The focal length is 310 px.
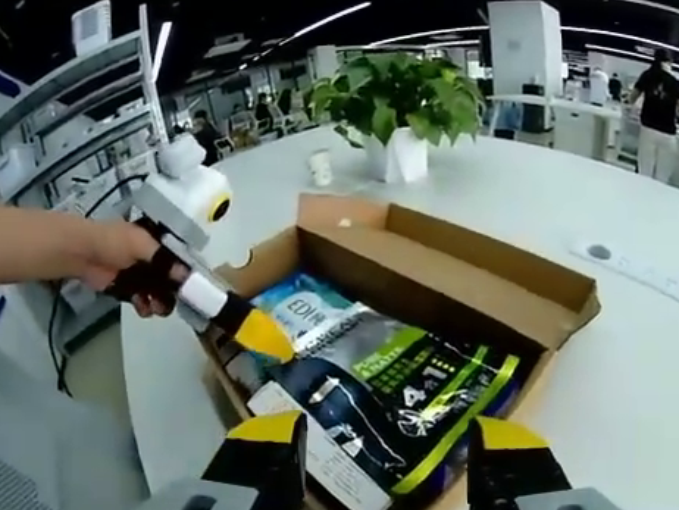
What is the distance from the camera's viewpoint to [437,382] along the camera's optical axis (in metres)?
0.17

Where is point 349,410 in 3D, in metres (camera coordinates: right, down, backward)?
(0.003, 0.093, -0.171)

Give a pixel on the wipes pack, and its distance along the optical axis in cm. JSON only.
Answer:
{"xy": [307, 304], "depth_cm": 32.1}

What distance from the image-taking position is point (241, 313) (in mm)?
217

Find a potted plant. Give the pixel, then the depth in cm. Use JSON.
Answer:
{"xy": [394, 113], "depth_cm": 51.7}

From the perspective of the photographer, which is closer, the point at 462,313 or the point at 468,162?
the point at 462,313

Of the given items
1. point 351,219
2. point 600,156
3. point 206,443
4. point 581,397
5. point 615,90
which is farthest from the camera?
point 615,90

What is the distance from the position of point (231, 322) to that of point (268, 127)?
20.315 ft

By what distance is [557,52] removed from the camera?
11.694 ft

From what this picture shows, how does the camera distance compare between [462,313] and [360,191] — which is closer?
[462,313]

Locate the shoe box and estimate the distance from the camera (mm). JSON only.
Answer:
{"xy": [550, 290], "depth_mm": 266}

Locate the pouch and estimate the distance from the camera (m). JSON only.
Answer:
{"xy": [394, 401], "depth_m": 0.170}

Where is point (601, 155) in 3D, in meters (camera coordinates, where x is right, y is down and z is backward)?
(2.576, -1.078, -2.185)

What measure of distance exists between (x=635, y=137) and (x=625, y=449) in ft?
9.79

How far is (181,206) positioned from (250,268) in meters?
0.13

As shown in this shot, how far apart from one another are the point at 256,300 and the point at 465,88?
56.0cm

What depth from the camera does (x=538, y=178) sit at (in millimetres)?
597

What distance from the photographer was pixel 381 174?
0.69 meters

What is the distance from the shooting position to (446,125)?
0.59m

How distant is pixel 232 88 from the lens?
572.7 centimetres

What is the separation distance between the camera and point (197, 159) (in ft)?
0.73
